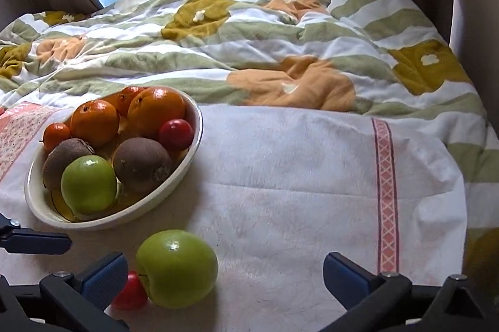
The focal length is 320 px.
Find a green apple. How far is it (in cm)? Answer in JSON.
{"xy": [177, 263], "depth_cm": 19.0}
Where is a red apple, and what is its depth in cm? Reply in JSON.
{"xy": [132, 297], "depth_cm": 20.7}
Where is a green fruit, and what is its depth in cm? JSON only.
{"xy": [89, 181], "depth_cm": 25.2}
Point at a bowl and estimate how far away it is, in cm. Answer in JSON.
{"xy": [40, 201], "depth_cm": 28.2}
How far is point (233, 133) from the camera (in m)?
0.329
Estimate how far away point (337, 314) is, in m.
0.192
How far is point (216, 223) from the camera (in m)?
0.260
